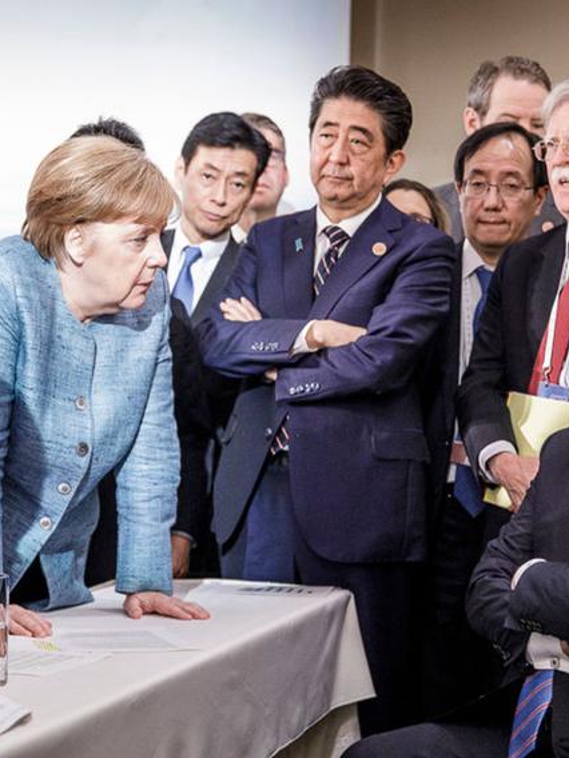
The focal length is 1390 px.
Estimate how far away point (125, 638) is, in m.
2.141
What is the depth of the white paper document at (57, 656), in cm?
199.3
